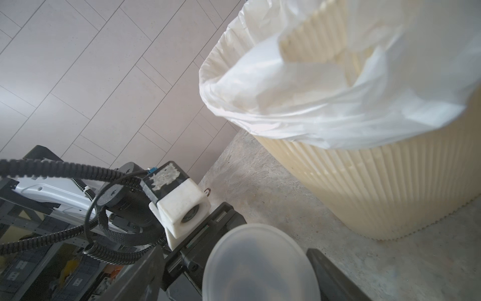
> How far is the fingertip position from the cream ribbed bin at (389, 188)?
roughly 14.4 cm
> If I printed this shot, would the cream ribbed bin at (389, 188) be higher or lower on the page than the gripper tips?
higher
